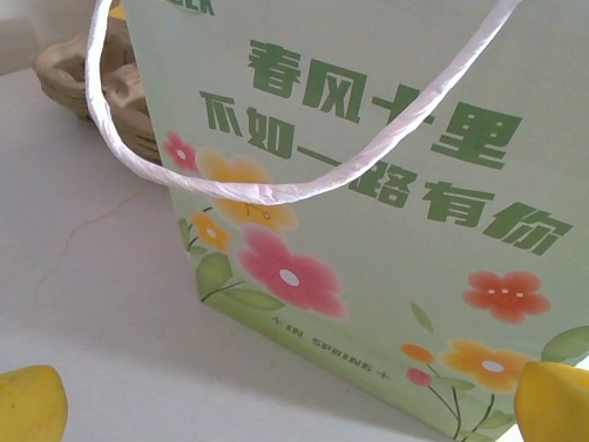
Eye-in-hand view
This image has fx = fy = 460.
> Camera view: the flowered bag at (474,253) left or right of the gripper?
right
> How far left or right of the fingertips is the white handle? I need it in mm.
8 millimetres left
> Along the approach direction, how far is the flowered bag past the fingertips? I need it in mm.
71 millimetres
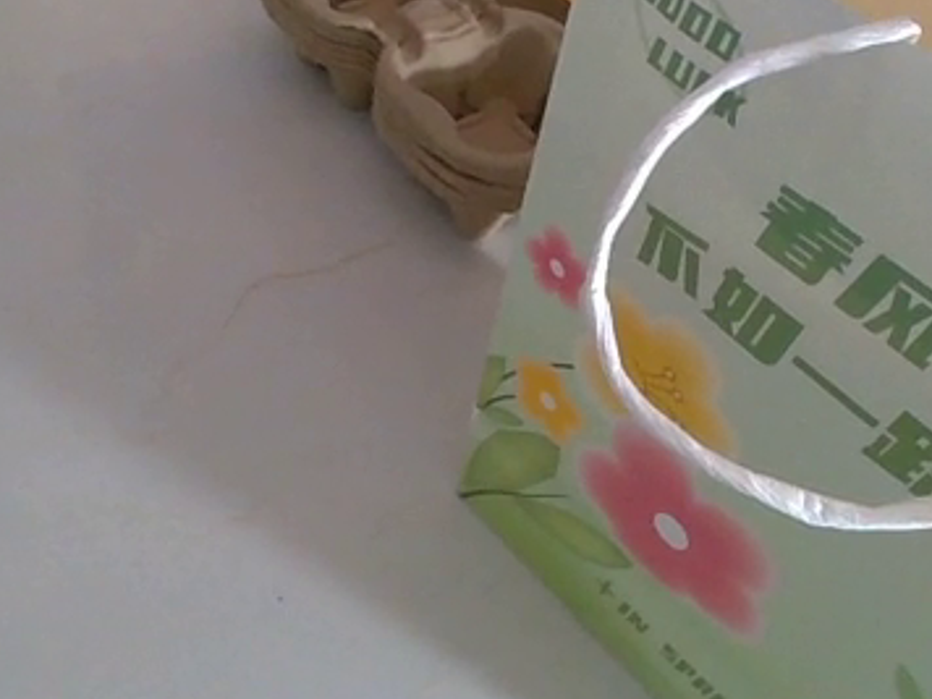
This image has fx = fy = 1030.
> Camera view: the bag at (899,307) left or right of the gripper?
right
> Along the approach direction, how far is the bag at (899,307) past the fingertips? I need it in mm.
102 millimetres
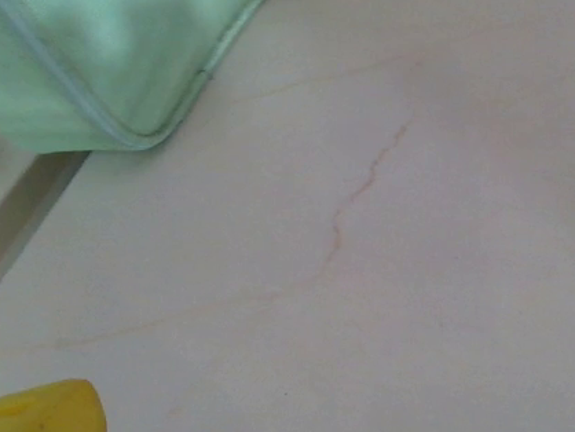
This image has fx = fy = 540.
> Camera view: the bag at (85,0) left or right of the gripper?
left
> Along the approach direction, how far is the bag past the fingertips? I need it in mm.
213 millimetres
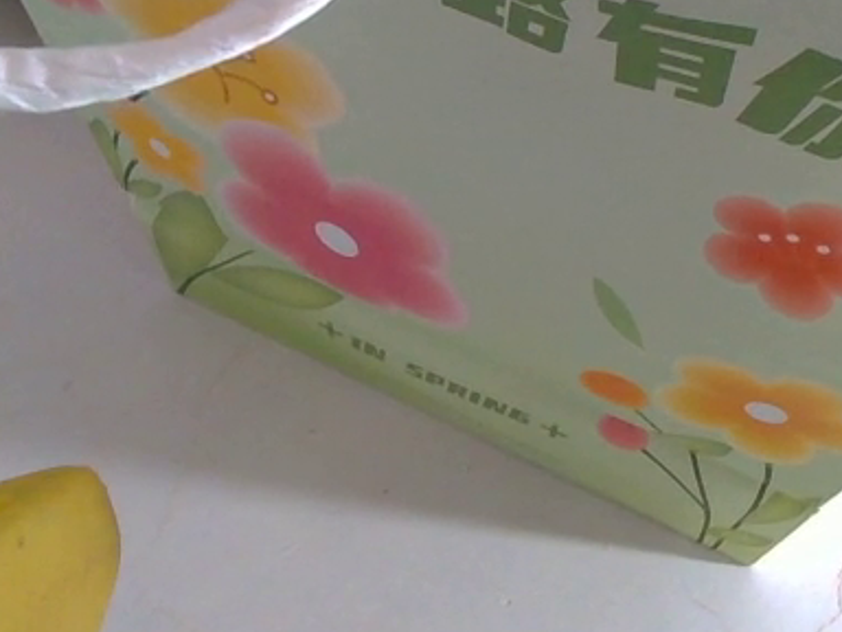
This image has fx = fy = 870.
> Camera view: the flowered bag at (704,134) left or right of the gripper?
right
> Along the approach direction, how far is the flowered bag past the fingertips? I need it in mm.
45 millimetres
